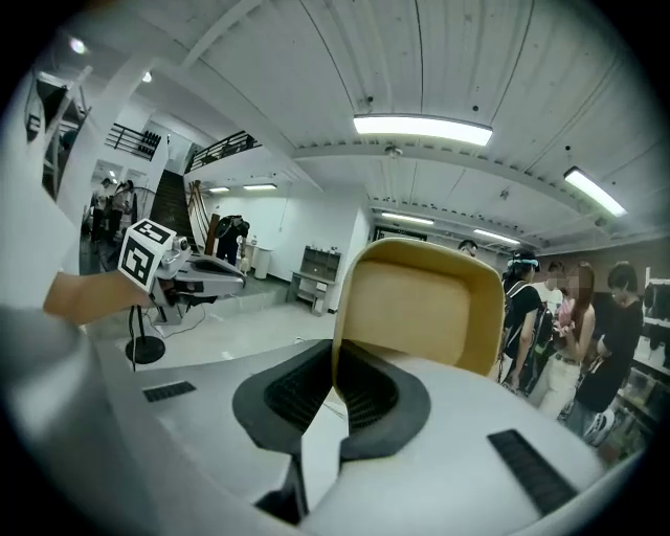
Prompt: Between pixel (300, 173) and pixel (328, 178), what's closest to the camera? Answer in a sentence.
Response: When pixel (300, 173) and pixel (328, 178) are compared by distance to the camera, the closer is pixel (300, 173).

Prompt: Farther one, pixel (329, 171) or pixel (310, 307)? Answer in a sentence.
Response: Of the pair pixel (329, 171) and pixel (310, 307), the one farther out is pixel (310, 307).

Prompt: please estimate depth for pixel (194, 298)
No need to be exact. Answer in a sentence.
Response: Along the camera's viewing axis, pixel (194, 298) is 0.2 m out.

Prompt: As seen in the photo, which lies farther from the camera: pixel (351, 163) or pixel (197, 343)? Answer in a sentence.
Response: Comparing pixel (197, 343) and pixel (351, 163), the more distant object is pixel (351, 163).

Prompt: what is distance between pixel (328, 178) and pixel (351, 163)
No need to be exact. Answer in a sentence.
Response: Going straight from pixel (328, 178) to pixel (351, 163) covers 1.0 m.

